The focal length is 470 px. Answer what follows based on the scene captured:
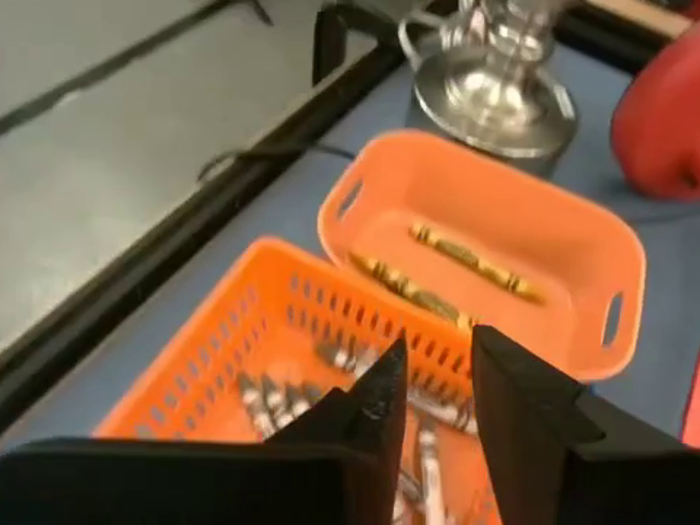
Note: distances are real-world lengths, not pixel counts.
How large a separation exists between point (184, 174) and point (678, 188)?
1.323 meters

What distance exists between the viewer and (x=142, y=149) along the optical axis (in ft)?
4.756

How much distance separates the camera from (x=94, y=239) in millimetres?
1253

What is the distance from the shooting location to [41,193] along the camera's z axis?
1.323 m

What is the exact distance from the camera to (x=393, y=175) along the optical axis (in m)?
0.279

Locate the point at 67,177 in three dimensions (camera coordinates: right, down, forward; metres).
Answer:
(-0.779, -0.237, 1.361)

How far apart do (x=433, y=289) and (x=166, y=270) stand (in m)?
0.148

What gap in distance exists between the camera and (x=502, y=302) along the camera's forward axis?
272mm

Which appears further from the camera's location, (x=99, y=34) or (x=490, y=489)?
(x=99, y=34)

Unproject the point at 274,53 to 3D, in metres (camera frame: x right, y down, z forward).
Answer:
(-0.278, -0.785, 1.797)

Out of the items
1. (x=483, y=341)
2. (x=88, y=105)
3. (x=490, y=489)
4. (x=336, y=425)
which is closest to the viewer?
(x=336, y=425)

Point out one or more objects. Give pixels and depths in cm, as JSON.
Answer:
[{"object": "orange tub", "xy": [613, 263], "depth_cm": 24.3}, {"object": "orange basket", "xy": [226, 366], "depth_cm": 22.0}]

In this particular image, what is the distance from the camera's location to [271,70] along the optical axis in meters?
1.730

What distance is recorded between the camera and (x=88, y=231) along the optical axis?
1266 millimetres

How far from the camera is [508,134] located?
1.043ft

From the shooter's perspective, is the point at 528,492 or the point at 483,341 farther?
the point at 483,341

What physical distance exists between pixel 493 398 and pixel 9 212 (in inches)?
59.32

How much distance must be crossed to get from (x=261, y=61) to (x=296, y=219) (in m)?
1.644
